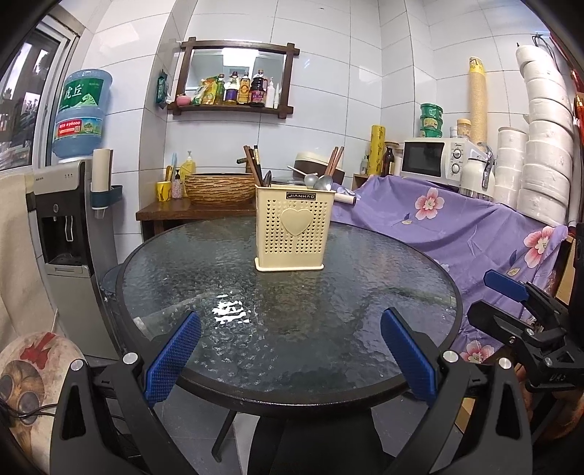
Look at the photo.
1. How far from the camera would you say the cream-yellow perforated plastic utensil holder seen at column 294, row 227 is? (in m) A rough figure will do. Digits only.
0.40
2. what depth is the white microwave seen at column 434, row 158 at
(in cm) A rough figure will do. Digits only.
91
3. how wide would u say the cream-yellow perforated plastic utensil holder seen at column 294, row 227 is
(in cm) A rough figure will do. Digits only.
13
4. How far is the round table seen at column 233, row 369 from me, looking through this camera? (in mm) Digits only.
200
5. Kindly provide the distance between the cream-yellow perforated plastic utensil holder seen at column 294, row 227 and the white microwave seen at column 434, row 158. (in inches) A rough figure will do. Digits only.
38
